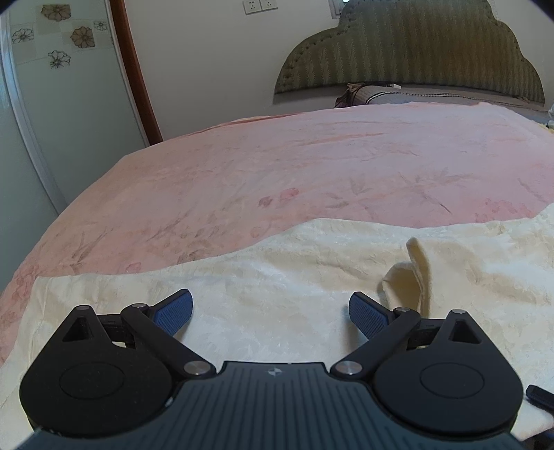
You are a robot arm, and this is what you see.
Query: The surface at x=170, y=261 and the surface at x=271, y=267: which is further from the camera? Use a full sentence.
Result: Of the surface at x=170, y=261 and the surface at x=271, y=267, the more remote from the camera is the surface at x=170, y=261.
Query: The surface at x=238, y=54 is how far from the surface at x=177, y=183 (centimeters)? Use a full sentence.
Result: In the real scene, the surface at x=177, y=183 and the surface at x=238, y=54 are separated by 115.9 centimeters, point to point.
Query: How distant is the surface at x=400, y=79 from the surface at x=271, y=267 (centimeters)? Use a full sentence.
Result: The estimated distance from the surface at x=400, y=79 to the surface at x=271, y=267 is 144.8 centimeters.
